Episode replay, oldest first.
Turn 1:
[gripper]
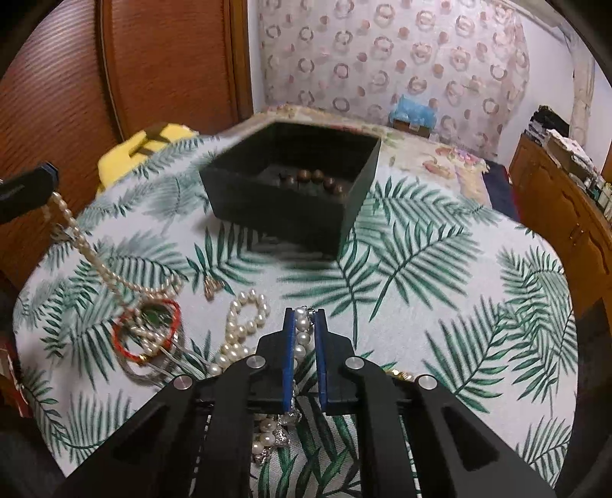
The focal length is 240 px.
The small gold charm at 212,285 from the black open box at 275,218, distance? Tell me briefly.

About 71 mm, straight-line.

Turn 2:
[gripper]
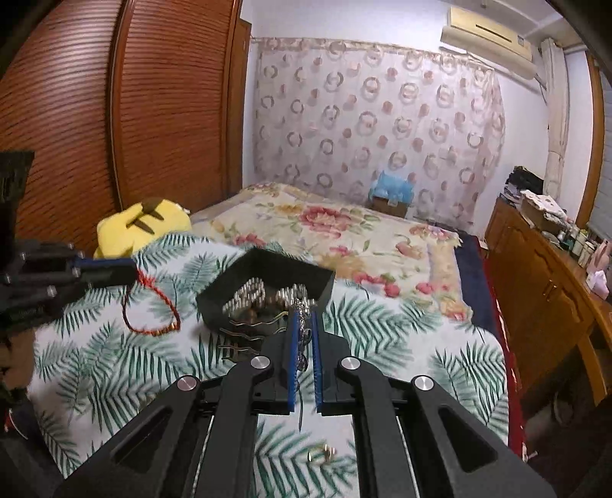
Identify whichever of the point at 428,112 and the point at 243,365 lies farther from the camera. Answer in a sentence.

The point at 428,112 is farther.

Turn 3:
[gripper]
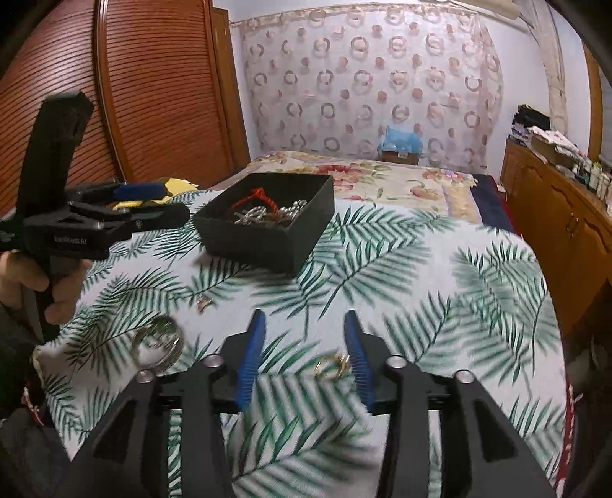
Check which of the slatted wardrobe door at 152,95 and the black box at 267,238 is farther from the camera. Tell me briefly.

The slatted wardrobe door.

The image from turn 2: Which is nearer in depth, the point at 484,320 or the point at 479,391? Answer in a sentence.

It's the point at 479,391.

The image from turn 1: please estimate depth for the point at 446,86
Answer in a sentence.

The point at 446,86 sits about 1224 mm away.

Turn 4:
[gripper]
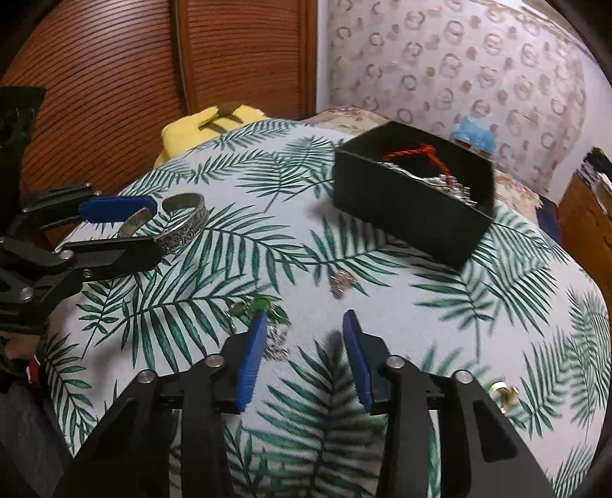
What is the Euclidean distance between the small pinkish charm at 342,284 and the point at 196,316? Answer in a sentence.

It's about 101 mm.

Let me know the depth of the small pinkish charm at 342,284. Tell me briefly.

Estimated at 156 mm.

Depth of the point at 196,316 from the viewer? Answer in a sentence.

I'd say 141 mm.

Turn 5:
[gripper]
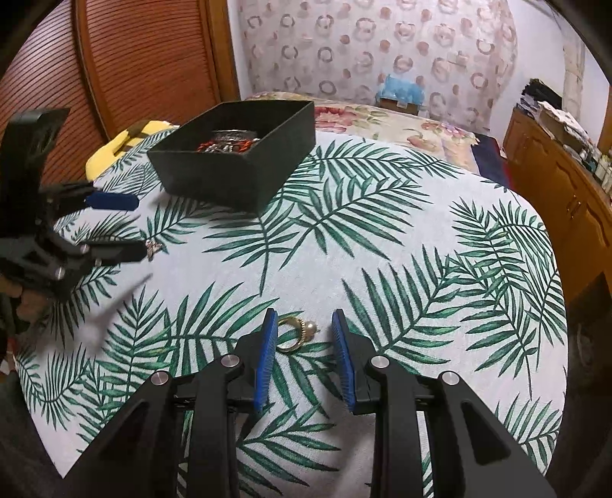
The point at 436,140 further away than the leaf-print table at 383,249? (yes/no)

yes

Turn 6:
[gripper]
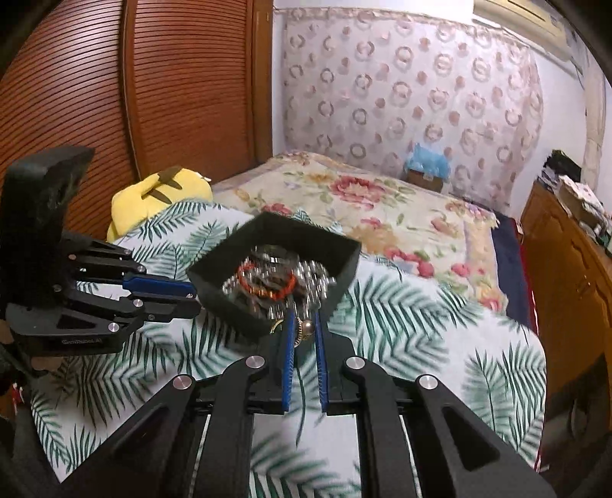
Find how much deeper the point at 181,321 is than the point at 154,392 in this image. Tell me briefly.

Roughly 64 mm farther from the camera.

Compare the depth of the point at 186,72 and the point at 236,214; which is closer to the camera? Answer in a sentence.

The point at 236,214 is closer to the camera.

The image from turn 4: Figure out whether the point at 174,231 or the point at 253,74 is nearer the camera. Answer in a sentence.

The point at 174,231 is the nearer one.

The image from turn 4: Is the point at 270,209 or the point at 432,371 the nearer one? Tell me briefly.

The point at 432,371, I think.

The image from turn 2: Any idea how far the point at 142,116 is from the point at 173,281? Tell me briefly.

approx 833 mm

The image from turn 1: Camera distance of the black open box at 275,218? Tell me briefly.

181 mm.

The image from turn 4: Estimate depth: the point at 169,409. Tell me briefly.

61 mm from the camera.

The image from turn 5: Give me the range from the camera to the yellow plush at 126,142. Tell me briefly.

Estimated at 522 mm.

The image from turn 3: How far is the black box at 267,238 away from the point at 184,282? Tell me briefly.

Just about 121 mm.

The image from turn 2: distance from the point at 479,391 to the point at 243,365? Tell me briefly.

About 307 mm, straight-line.

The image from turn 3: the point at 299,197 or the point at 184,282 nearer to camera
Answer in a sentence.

The point at 184,282 is nearer.

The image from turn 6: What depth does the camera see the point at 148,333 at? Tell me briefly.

Roughly 210 mm from the viewpoint.

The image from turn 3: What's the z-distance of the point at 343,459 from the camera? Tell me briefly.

Close to 106 mm.

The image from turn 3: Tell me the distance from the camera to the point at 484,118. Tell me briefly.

1248 mm or so.

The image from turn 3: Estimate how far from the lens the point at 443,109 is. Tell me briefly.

1398 mm or so.

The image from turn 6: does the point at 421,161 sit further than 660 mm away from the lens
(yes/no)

yes

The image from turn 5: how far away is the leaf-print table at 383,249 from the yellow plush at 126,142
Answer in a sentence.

The distance is about 807 mm.

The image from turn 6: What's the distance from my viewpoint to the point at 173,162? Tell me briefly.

857 mm, roughly.

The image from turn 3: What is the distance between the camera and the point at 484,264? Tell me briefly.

Looks like 209 mm.

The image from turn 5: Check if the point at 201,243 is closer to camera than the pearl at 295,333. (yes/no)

no

